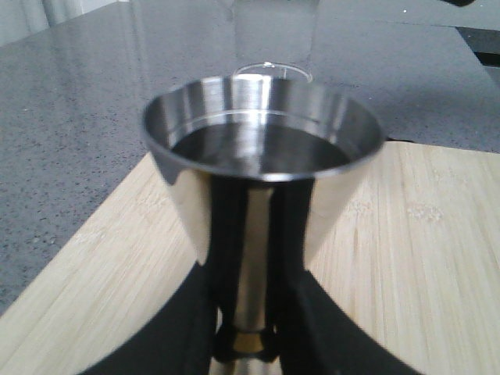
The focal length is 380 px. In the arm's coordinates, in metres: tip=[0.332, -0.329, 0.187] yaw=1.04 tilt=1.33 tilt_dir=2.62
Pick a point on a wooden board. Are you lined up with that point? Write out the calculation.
Wooden board: pixel (407, 261)
Where the gripper would land if lowered straight down: (249, 281)
Error right in the picture ≈ 0.081 m
Error up in the picture ≈ 0.061 m
Picture right, in the arm's axes = (cos(yaw), sin(yaw)) = (cos(1.04), sin(1.04)) = (0.506, 0.862)
Picture up, in the arm's axes = (-sin(yaw), cos(yaw)) = (-0.862, 0.506)
Move = error right · picture right + error up · picture up = 0.081 · (0.506, 0.862) + 0.061 · (-0.862, 0.506) = (-0.012, 0.101) m
New position = tip + move = (0.332, -0.329) + (-0.012, 0.101) = (0.320, -0.228) m
Length of the move = √((-0.012)² + 0.101²) = 0.102 m
Lined up (within 0.02 m)? 0.102 ≥ 0.02, so no
